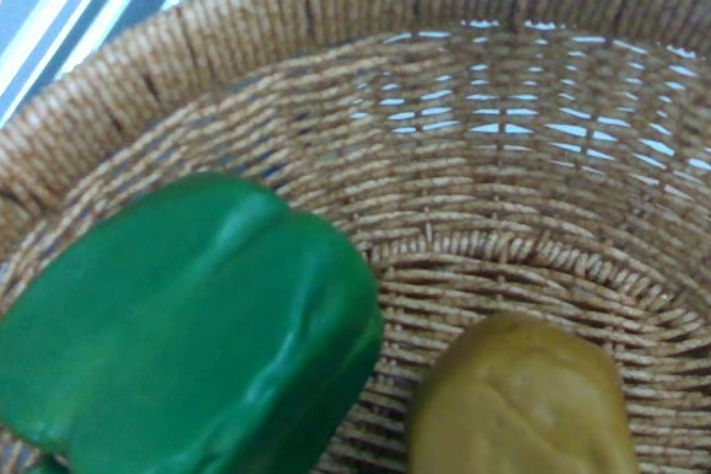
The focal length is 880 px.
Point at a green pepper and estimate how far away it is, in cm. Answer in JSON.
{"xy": [185, 359], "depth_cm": 16.3}
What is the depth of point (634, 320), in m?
0.213
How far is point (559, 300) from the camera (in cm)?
21.5
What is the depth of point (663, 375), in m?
0.211
